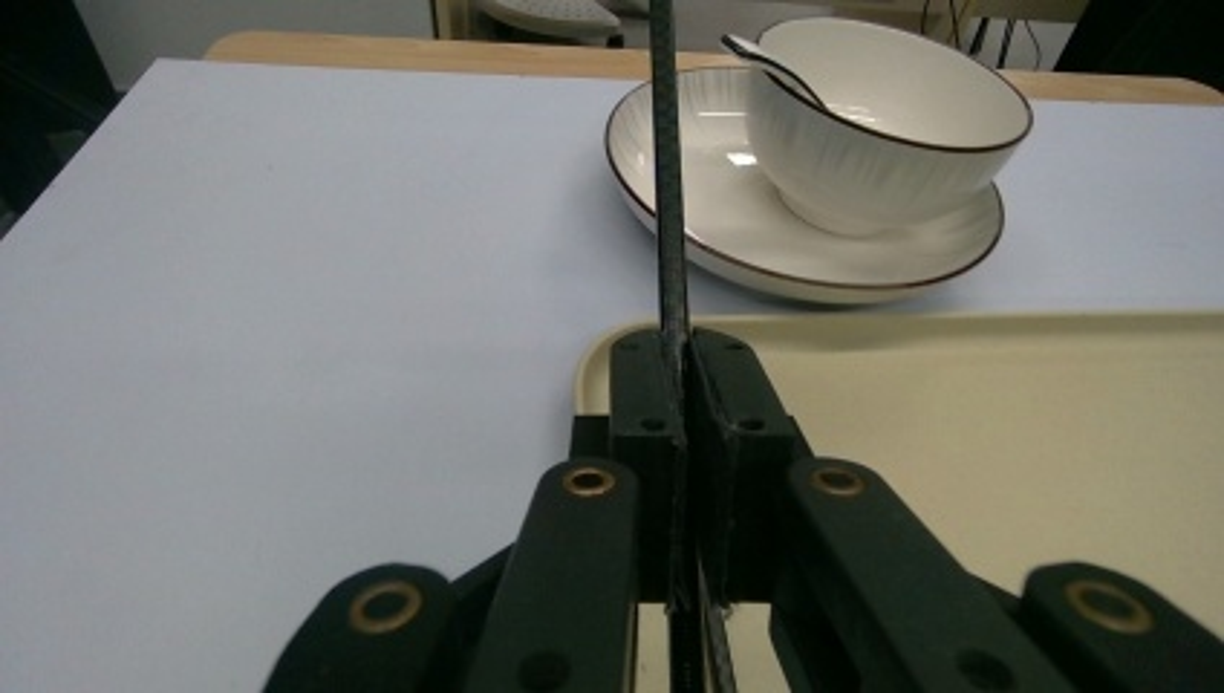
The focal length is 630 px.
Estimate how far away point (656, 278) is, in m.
0.268
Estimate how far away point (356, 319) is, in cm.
23.6
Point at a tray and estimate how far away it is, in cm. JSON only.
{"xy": [1034, 423], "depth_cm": 23.0}
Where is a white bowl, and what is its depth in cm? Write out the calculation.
Location: (879, 166)
Edges: (750, 101), (1002, 164)
Span in the image = √((1002 - 750)² + (164 - 101)²) = 260 px
Real span ≈ 9.8 cm
Distance = focal length × real span / span in the image = 630 × 9.8 / 260 = 23.7 cm
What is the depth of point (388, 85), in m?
0.358
